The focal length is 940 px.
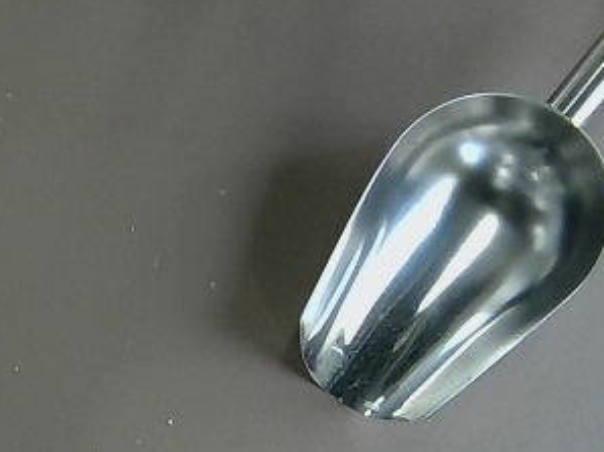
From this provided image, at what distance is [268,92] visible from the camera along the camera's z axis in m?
0.438

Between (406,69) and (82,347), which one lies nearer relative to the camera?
(82,347)

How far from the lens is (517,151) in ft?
1.364

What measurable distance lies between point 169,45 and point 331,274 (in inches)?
5.23

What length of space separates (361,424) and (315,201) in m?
0.102

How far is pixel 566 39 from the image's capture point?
0.468 m

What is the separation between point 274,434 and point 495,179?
14.6cm

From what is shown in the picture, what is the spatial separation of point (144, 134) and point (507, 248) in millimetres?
167

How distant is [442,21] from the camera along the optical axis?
18.10 inches

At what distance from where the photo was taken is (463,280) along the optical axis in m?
0.408

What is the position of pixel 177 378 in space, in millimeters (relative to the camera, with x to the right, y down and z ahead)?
(-54, 66, 401)

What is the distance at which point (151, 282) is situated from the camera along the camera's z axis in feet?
1.342

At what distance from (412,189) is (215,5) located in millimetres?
128

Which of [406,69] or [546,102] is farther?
[406,69]

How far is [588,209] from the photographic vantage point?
1.325ft

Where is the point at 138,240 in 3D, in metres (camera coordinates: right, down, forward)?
(-0.072, 0.006, 0.412)

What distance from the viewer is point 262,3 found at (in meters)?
0.448

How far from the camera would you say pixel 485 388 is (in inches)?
16.63

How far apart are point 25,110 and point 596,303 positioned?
10.73 inches

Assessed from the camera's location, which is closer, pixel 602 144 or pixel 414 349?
pixel 414 349

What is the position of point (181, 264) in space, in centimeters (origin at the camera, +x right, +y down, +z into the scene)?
(-5.3, 1.7, 41.3)
